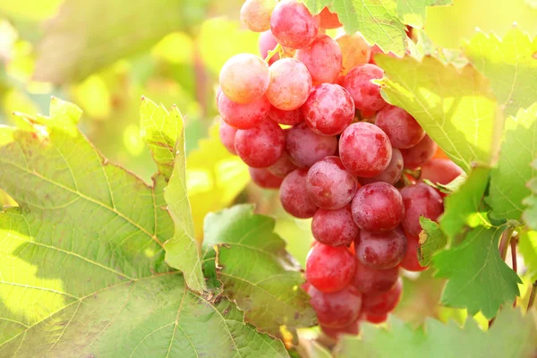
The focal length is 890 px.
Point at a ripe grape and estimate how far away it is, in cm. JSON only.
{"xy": [336, 306], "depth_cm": 40.1}
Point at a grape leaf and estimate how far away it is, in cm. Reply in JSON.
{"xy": [257, 269], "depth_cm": 39.0}
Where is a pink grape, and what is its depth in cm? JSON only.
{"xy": [328, 109], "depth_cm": 34.9}
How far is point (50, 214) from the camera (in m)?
0.378
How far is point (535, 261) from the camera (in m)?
0.344
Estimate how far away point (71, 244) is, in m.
0.377
